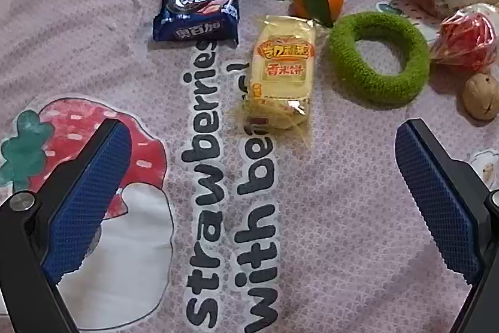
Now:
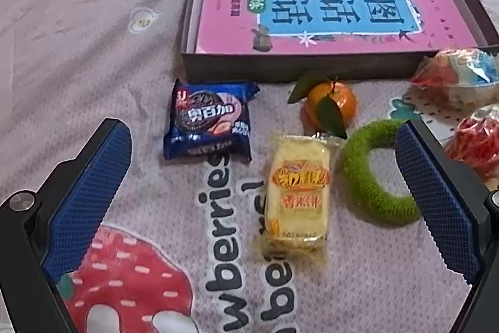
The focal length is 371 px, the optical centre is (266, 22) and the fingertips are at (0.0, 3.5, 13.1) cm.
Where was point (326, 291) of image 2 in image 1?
[308, 165]
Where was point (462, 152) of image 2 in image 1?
[447, 42]
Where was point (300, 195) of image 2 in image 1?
[284, 64]
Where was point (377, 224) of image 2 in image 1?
[363, 104]
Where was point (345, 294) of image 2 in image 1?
[329, 172]
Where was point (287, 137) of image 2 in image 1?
[273, 17]
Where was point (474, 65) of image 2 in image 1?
out of view
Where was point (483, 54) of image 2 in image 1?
out of view
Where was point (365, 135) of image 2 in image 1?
[351, 21]
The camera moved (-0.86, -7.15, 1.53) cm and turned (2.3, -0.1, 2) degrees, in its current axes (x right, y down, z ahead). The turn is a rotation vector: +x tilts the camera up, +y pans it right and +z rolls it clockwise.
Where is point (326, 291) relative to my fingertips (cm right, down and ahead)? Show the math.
Match in image 1: (308, 165)
Lens distortion: too large to triangulate
Depth by eye: about 17.4 cm
Right of the camera: about 3.5 cm
Down from the camera: about 15.8 cm
Offset = (right, down, depth) - fingertips = (3.5, 15.8, 17.4) - (0.0, 3.5, 13.1) = (3.5, 12.3, 4.3) cm
Between the fingers? no
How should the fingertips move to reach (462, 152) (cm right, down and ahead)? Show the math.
Match in image 1: (447, 42)
Lens distortion: too large to triangulate
Depth by eye: about 21.9 cm
Right of the camera: about 13.5 cm
Down from the camera: about 9.0 cm
Offset = (right, down, depth) - fingertips = (13.5, 9.0, 21.9) - (0.0, 3.5, 13.1) = (13.5, 5.5, 8.8) cm
Between the fingers? no
